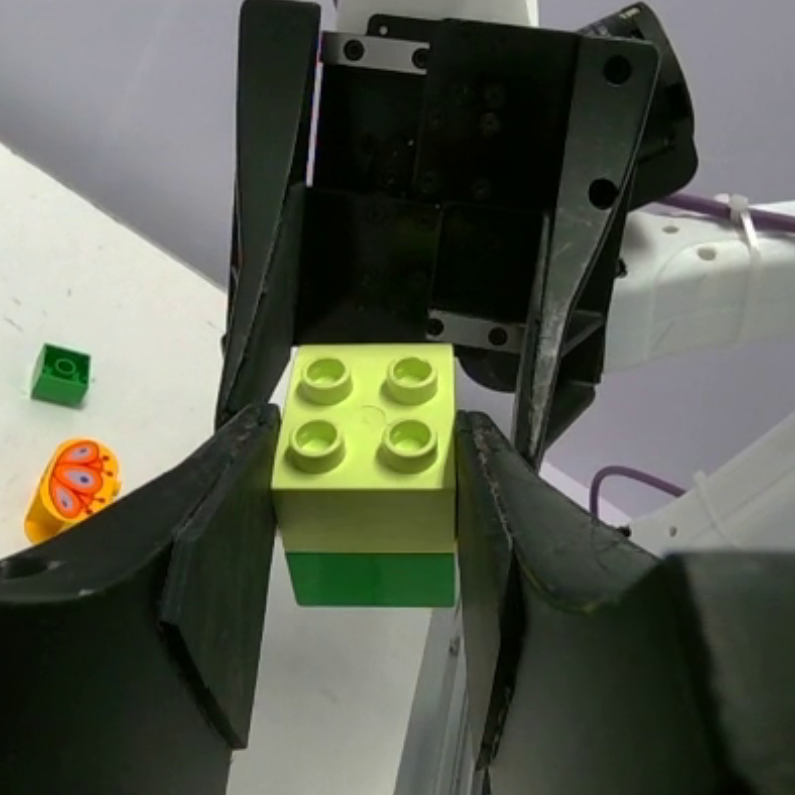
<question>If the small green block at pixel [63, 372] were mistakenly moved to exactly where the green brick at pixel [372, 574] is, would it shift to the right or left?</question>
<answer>right</answer>
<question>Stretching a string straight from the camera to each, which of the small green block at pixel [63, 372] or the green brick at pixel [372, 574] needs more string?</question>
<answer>the small green block</answer>
